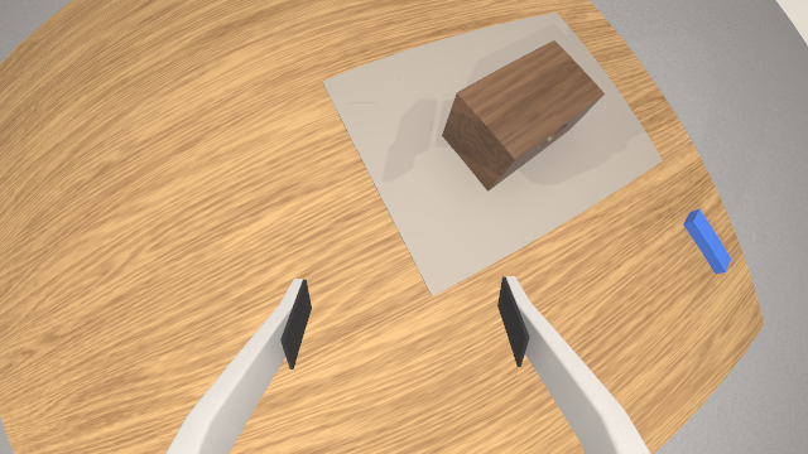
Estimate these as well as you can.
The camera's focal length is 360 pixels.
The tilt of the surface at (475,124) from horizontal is 89°.
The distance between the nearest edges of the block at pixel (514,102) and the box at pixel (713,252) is 161 millimetres.
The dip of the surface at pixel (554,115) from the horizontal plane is 0°.
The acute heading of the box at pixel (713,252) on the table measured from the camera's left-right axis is 48°.
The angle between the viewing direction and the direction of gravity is 14°.
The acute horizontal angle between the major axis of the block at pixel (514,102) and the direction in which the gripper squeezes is 36°.
